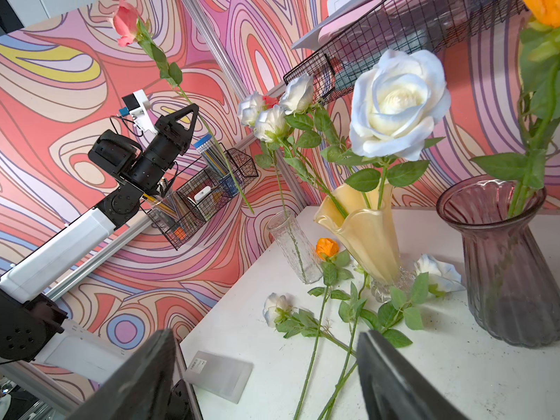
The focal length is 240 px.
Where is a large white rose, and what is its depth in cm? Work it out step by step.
Location: (401, 93)
Endpoints: (397, 155), (404, 52)
Apparent size = √((404 - 397)² + (155 - 52)²) = 103 px
True size ≈ 8.1 cm
Depth = focal length × true size / apparent size = 240 × 8.1 / 103 = 18.9 cm
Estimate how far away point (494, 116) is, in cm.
45.8
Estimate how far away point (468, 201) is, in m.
0.320
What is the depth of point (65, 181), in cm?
66.5
